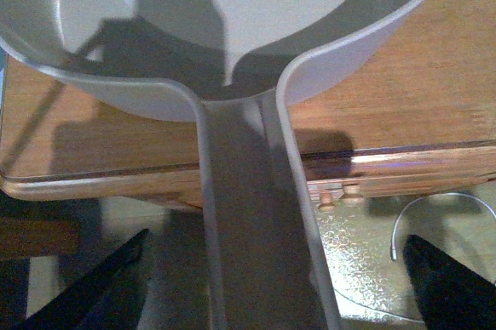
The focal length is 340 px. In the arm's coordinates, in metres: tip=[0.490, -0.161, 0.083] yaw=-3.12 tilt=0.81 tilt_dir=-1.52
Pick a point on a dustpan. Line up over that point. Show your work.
Dustpan: at (188, 16)
Spot straight below the gripper: (278, 244)
Offset right in the image ≈ -0.045 m
Offset up in the image ≈ 0.131 m
Image right, in the arm's axes = (cos(yaw), sin(yaw)) = (cos(-3.12), sin(-3.12)) = (-1.000, -0.022)
Image up, in the arm's axes = (-sin(yaw), cos(yaw)) = (0.022, -1.000)
Move = offset right × image right + offset up × image up = -0.045 × (-1.000, -0.022) + 0.131 × (0.022, -1.000) = (0.048, -0.130) m
New position = tip + move = (0.490, -0.161) + (0.048, -0.130) = (0.538, -0.291) m
Length of the move = √(0.048² + (-0.130)²) = 0.139 m
Lined up before moving (within 0.02 m)? 0.139 ≥ 0.02, so no
